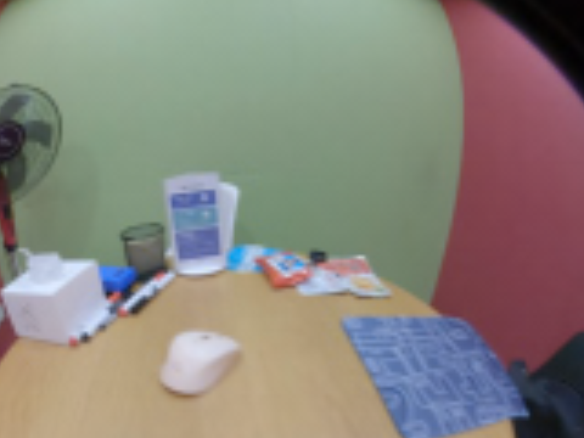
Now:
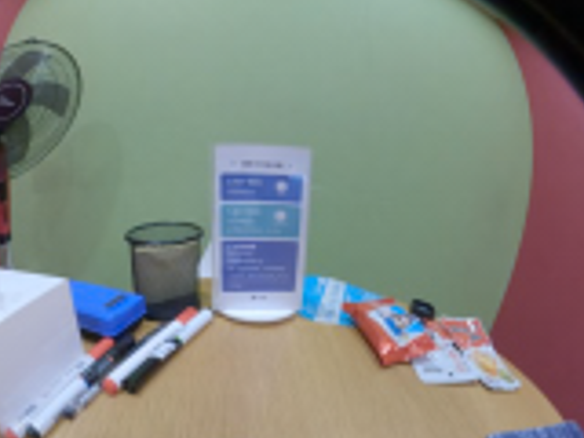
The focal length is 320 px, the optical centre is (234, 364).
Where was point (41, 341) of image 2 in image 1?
[86, 292]
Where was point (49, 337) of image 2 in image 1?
[89, 290]
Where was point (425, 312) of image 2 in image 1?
[319, 257]
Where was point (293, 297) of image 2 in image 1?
[220, 259]
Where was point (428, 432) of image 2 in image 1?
[298, 316]
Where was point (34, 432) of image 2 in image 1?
[86, 336]
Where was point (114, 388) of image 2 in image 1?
[125, 313]
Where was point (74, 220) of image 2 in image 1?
[63, 228]
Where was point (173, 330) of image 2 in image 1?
[153, 284]
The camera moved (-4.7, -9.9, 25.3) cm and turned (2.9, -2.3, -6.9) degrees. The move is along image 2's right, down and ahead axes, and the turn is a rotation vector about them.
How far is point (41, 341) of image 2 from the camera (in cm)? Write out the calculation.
In image 1: (86, 292)
Lens distortion: too large to triangulate
Depth ≈ 22.7 cm
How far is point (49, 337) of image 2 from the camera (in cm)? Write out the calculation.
In image 1: (89, 290)
Lens distortion: too large to triangulate
Depth ≈ 23.4 cm
